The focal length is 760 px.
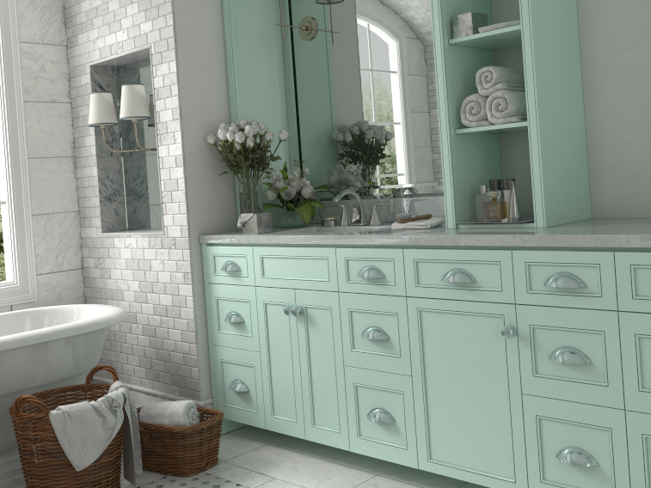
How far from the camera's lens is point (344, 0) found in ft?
14.3

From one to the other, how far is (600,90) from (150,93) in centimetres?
272

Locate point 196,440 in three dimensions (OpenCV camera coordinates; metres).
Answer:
(-0.63, 0.96, 3.82)

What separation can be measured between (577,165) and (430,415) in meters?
1.28

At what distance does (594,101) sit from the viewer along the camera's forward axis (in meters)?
3.41

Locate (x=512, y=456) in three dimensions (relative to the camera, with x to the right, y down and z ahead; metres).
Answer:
(0.74, 0.84, 3.09)

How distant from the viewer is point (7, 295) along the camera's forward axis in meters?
4.79

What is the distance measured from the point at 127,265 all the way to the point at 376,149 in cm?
172

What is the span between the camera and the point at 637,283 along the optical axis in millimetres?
2664

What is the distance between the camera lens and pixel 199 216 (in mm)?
4357

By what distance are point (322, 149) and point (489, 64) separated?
1266mm

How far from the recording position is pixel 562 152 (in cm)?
329

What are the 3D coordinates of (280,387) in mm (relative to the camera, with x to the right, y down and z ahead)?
(-231, 737, 4016)

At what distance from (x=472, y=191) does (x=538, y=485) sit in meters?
1.31

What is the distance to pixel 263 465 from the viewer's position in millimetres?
3918

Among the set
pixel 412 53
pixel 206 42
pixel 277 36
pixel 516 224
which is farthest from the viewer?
pixel 277 36

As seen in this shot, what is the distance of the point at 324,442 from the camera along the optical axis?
382cm

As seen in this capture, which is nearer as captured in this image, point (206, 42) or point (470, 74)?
point (470, 74)

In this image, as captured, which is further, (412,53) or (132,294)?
(132,294)

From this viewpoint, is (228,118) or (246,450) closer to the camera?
(246,450)

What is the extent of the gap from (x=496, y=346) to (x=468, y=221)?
678mm

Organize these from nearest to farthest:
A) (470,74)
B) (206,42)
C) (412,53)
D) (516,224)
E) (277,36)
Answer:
(516,224)
(470,74)
(412,53)
(206,42)
(277,36)

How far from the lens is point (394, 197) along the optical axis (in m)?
4.25
